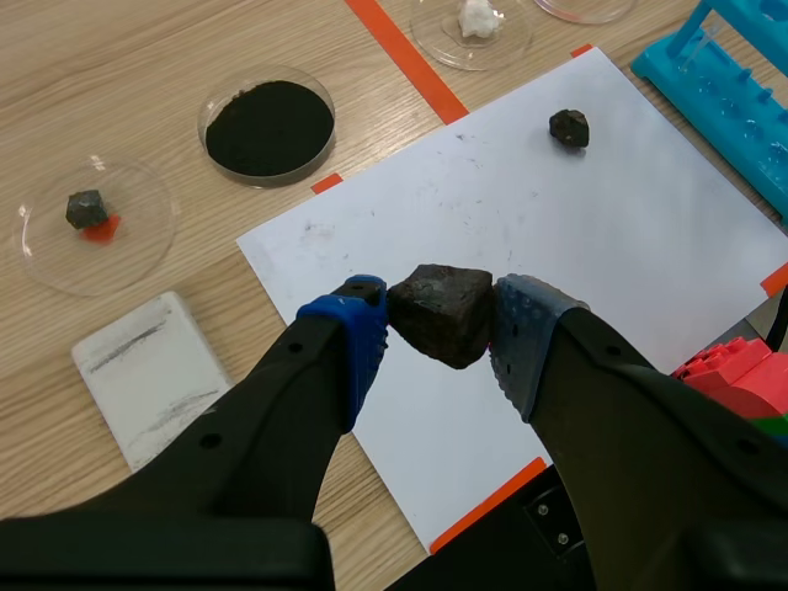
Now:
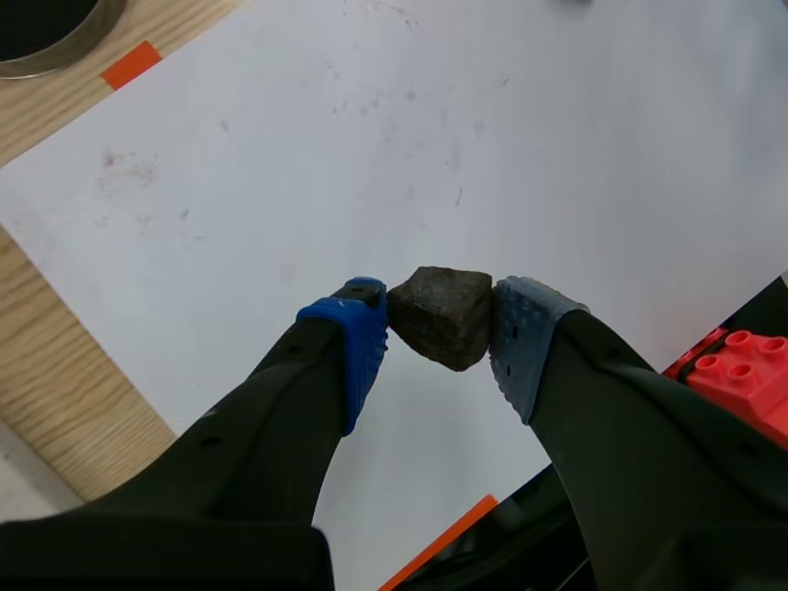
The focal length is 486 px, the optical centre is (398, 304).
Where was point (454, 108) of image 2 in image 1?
[504, 208]
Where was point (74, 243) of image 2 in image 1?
[282, 268]
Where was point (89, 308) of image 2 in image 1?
[284, 305]
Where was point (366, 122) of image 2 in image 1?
[452, 214]
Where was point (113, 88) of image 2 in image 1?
[316, 193]
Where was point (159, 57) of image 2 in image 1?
[341, 180]
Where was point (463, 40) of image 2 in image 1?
[508, 174]
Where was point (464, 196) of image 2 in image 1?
[512, 255]
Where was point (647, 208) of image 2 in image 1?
[634, 268]
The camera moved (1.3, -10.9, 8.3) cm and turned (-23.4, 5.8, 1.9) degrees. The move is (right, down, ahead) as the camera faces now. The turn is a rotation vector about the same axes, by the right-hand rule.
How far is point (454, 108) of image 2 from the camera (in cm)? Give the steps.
Same point in image 1: (504, 208)
Lens distortion: small
Without the rotation = (504, 208) rotated by (23.4, -5.8, -1.9) degrees = (460, -30)
Disparity in y = -30 - 108 = -138 px
Pixels from centre = -30 - 304 = -334 px
Depth = (focal length × move down - pixels from centre × move ahead) / disparity = (486 × (-10.9) - (-334) × 8.3) / (-138) = (-5297.4 - (-2772.2)) / (-138) = -2525.2 / (-138) = 18.3 cm
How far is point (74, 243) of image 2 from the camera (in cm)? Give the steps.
Same point in image 1: (282, 268)
Lens distortion: small
Without the rotation = (282, 268) rotated by (23.4, -5.8, -1.9) degrees = (204, 50)
Disparity in y = 50 - 243 = -193 px
Pixels from centre = 50 - 304 = -254 px
Depth = (focal length × move down - pixels from centre × move ahead) / disparity = (486 × (-10.9) - (-254) × 8.3) / (-193) = (-5297.4 - (-2108.2)) / (-193) = -3189.2 / (-193) = 16.5 cm
